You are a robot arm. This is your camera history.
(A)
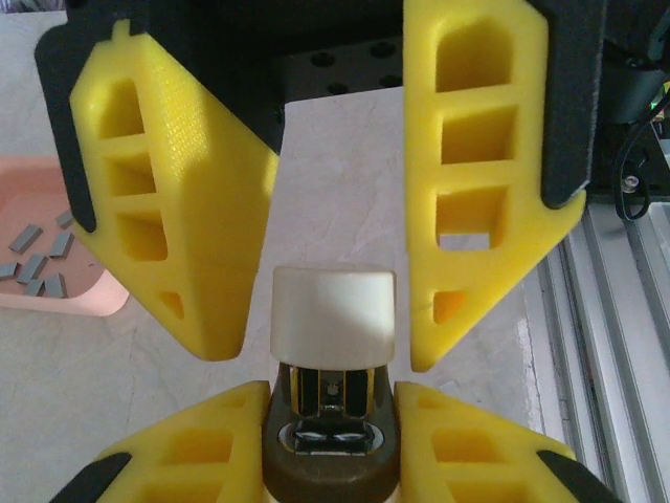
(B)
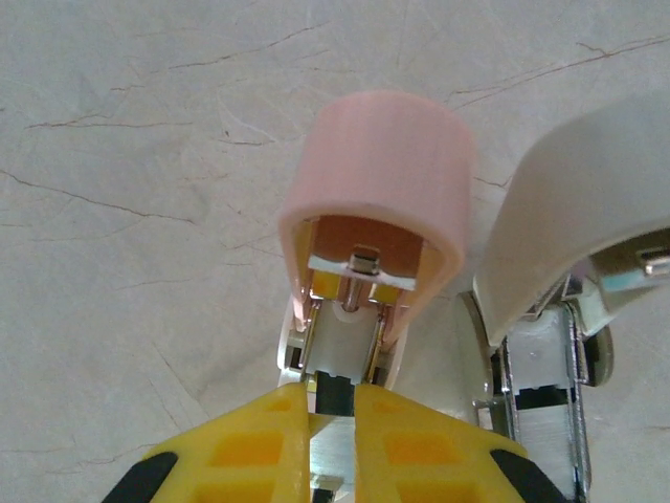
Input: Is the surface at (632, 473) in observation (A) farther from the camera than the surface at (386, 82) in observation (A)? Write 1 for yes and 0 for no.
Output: 1
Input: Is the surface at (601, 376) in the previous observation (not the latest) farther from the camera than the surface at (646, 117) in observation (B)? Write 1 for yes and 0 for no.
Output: 1
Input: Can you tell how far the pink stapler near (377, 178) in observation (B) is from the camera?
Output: around 2.0 inches
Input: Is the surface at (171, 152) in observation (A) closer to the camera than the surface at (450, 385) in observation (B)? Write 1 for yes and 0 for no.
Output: 1
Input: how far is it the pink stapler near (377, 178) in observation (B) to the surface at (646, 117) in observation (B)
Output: around 1.1 inches
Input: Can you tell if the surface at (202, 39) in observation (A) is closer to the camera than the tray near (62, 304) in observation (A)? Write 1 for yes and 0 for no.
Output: 1
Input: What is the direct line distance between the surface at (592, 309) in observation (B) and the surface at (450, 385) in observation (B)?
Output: around 1.8 inches
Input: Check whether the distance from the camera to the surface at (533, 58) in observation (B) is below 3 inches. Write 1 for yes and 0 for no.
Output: 0
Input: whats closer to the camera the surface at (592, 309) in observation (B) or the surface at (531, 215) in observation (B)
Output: the surface at (531, 215) in observation (B)
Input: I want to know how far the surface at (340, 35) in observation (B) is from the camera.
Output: around 4.2 inches
